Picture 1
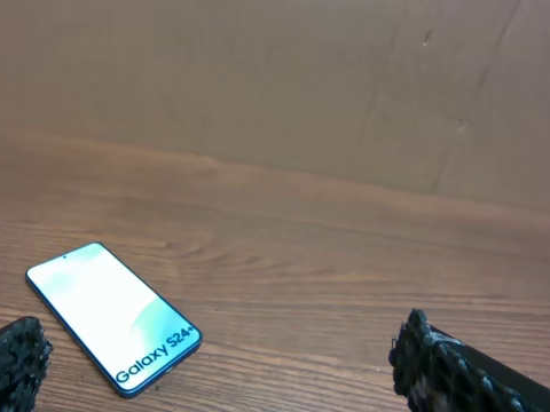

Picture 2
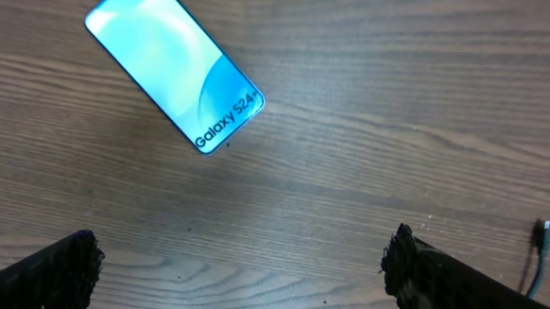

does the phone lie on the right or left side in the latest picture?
left
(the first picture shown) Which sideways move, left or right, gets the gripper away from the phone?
right
